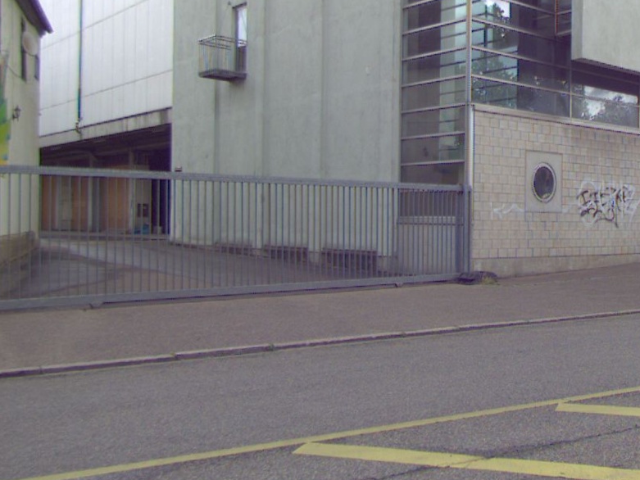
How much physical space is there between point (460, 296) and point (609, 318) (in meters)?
3.01

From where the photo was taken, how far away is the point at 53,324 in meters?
10.8

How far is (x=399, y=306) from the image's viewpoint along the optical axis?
12.0 metres

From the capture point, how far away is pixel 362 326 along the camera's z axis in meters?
10.4

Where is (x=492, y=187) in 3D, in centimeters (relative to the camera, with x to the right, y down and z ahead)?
(388, -112, 1773)

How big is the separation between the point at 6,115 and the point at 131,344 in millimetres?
12931

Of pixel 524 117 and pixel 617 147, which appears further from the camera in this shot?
pixel 617 147

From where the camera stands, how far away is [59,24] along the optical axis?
142 feet

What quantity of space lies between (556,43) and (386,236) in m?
6.24

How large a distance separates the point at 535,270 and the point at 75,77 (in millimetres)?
29761

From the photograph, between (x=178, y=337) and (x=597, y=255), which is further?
(x=597, y=255)

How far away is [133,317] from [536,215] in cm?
1060

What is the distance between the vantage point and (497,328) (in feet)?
32.6

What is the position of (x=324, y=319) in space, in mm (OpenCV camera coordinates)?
(103, 1021, 11015)

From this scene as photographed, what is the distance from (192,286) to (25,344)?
4.13 m

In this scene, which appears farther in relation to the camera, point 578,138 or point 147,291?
point 578,138

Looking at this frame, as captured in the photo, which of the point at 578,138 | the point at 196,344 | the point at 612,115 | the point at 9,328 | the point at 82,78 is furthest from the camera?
the point at 82,78

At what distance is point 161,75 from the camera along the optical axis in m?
33.2

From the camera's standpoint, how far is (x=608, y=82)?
20.2 metres

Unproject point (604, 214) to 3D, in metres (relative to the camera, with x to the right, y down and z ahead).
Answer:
(7.38, -0.63, 20.12)

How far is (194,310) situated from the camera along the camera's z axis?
11823 millimetres

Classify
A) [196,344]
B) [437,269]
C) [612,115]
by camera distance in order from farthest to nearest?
[612,115]
[437,269]
[196,344]

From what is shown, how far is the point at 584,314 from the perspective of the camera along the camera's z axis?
11021mm
